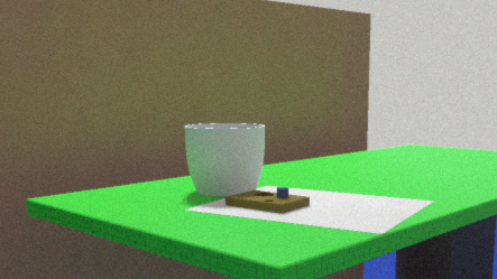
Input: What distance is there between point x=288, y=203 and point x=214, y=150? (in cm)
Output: 17.9 cm
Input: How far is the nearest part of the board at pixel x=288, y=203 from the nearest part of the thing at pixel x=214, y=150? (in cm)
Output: 2.8 cm
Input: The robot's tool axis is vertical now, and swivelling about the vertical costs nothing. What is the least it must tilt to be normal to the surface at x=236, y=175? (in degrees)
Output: 78 degrees
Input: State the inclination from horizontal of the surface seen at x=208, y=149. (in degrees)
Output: 87 degrees
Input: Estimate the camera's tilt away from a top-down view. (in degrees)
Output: 85 degrees
